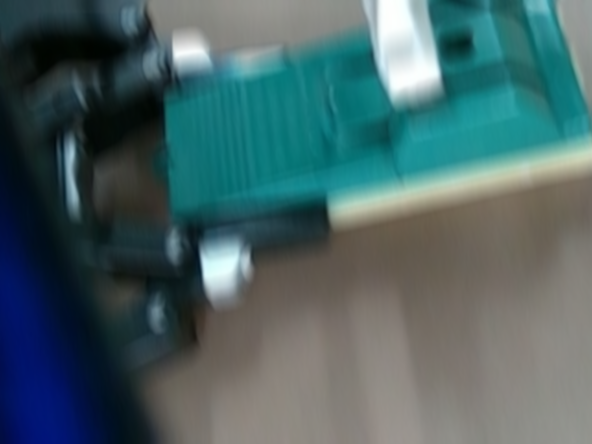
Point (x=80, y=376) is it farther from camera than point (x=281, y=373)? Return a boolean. False
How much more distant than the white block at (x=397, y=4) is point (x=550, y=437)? I'd say 2.5 cm.
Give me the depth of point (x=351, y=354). I'd say 20.8 cm.
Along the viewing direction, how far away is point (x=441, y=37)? The depth is 17.7 cm.
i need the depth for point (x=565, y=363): Point (x=565, y=363) sits about 19.0 cm away.
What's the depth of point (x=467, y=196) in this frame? Close to 21.0 cm.
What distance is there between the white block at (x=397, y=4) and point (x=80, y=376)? I'd say 11.6 cm.
